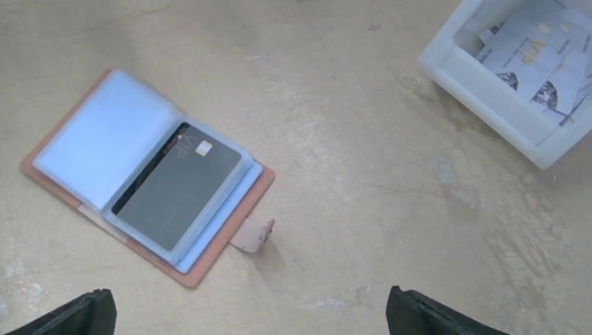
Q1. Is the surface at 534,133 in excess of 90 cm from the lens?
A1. No

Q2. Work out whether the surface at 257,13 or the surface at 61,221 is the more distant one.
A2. the surface at 257,13

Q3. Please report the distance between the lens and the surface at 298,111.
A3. 39.4 cm, roughly.

